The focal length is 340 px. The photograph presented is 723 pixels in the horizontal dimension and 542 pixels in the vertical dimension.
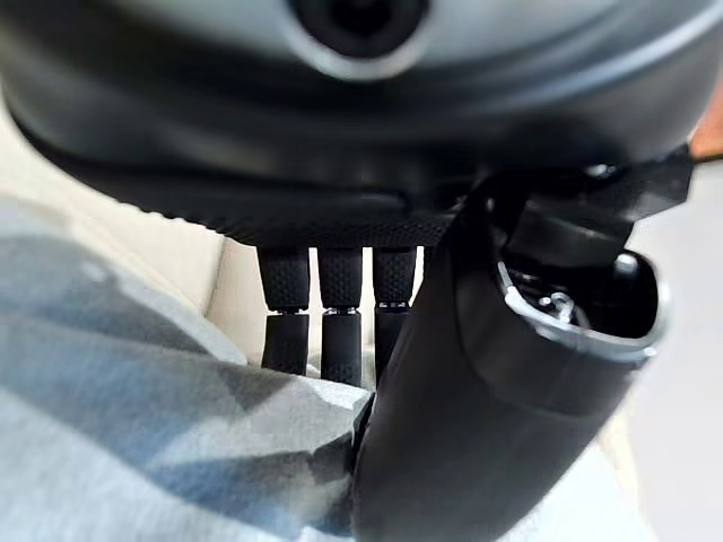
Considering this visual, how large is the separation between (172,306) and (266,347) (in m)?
0.037

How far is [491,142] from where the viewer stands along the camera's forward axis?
0.051 m

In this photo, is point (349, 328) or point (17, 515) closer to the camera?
point (17, 515)

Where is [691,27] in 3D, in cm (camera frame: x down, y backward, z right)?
(-3.0, -3.9, 3.6)

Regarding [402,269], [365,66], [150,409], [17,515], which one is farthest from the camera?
[402,269]

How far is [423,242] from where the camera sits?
0.093 m

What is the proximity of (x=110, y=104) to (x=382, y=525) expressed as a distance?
95 millimetres

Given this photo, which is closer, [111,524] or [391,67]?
[391,67]

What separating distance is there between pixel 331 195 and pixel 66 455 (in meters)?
0.084

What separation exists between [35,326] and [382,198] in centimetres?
10.2

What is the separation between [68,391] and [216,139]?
80 mm

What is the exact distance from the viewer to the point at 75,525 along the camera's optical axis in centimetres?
7.0

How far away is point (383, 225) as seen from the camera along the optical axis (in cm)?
7.8

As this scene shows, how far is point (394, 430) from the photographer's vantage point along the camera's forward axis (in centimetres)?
7.1

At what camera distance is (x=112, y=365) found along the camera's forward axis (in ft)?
0.309

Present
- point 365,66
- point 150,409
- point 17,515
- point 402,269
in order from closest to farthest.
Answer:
point 365,66, point 17,515, point 150,409, point 402,269

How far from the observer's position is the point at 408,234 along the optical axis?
0.086 meters

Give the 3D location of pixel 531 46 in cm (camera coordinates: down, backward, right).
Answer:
(-2.9, -4.2, 1.9)

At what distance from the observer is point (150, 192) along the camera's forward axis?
61 millimetres

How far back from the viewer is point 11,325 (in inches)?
3.51

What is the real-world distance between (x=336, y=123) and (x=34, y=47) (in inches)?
1.51

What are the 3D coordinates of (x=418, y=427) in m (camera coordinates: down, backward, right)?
(0.027, -0.065, 0.008)

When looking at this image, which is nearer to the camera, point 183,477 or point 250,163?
point 250,163
